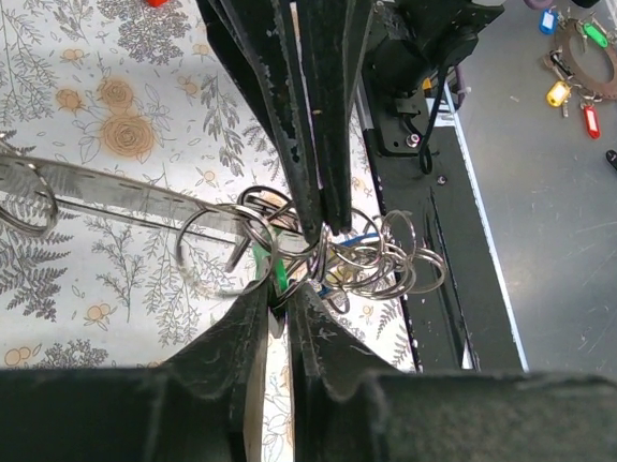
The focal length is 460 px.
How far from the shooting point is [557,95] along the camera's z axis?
2.052ft

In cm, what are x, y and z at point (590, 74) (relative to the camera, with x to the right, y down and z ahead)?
(40.7, -22.6, 67.9)

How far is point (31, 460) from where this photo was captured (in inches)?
1.13

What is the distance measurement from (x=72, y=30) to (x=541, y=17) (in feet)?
2.06

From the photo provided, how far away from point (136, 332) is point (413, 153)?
330mm

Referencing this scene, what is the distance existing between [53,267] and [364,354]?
1.059 ft

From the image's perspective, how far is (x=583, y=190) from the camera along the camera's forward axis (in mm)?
596

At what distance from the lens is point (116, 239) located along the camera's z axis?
362mm

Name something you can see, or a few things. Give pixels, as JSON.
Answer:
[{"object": "green key", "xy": [278, 273]}]

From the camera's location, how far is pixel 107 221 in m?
0.36

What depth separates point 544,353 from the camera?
490mm

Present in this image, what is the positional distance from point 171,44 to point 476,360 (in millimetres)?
424

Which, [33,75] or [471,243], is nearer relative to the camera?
[33,75]

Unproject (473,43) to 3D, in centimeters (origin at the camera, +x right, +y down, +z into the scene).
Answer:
(14.6, -16.7, 41.4)

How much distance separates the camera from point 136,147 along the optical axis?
391mm

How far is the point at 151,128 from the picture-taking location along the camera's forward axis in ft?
1.32

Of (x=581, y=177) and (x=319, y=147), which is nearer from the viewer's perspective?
(x=319, y=147)
